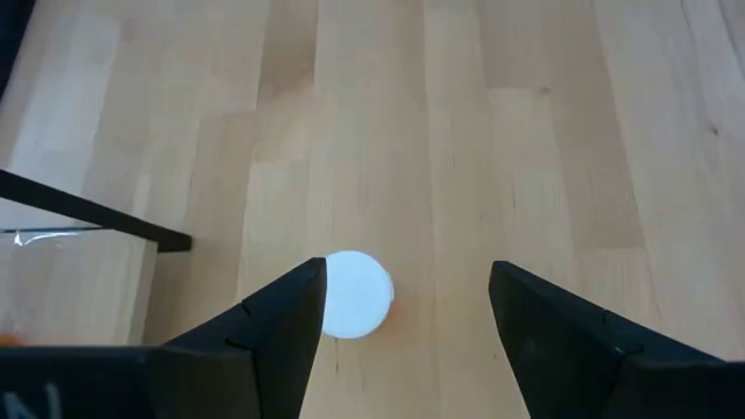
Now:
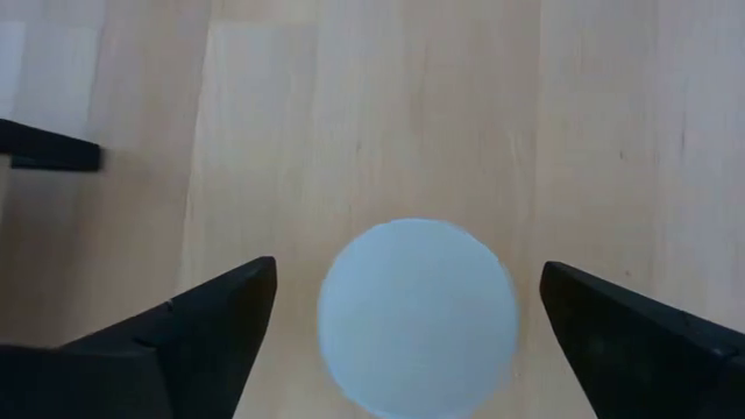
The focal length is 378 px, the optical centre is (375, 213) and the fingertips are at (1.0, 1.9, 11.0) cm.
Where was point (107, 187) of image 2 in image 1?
[195, 261]
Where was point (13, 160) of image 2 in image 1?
[158, 245]
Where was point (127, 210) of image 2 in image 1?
[206, 272]
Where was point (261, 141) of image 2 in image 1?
[280, 227]
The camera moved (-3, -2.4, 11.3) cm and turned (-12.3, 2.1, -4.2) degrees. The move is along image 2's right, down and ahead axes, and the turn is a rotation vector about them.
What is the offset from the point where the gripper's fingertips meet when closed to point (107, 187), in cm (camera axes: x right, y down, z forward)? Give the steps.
Same point in image 1: (195, 261)
Lens distortion: small
Corrected for the turn = (195, 261) rotated by (12.3, -2.1, 4.2) degrees = (178, 166)
Disparity in x = 178 - 107 = 71 px
Pixels from centre = 178 - 375 = -197 px
Depth = (focal length · move right - pixels from centre · move ahead) / disparity = (378 · (-3) - (-197) · 11.3) / 71 = (-1134 - (-2226.1)) / 71 = 1092.1 / 71 = 15.4 cm
Right of the camera = (x - centre x) · depth / focal length = (107 - 375) · 15.4 / 378 = -10.9 cm
Down from the camera = (y - centre y) · depth / focal length = (187 - 213) · 15.4 / 378 = -1.1 cm
From the fingertips = (right, down, depth) - fingertips = (-10.9, -1.1, 15.4) - (1.0, 1.9, 11.0) = (-11.9, -3.0, 4.4) cm
Between the fingers? no
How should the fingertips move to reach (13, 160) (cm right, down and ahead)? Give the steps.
Same point in image 1: (158, 245)
Lens distortion: small
Corrected for the turn = (158, 245) rotated by (12.3, -2.1, 4.2) degrees = (138, 146)
Disparity in x = 138 - 13 = 125 px
Pixels from centre = 138 - 375 = -237 px
Depth = (focal length · move right - pixels from centre · move ahead) / disparity = (378 · (-3) - (-237) · 11.3) / 125 = (-1134 - (-2678.1)) / 125 = 1544.1 / 125 = 12.4 cm
Right of the camera = (x - centre x) · depth / focal length = (13 - 375) · 12.4 / 378 = -11.9 cm
Down from the camera = (y - centre y) · depth / focal length = (160 - 213) · 12.4 / 378 = -1.7 cm
From the fingertips = (right, down, depth) - fingertips = (-11.9, -1.7, 12.4) - (1.0, 1.9, 11.0) = (-12.9, -3.6, 1.4) cm
Between the fingers? no
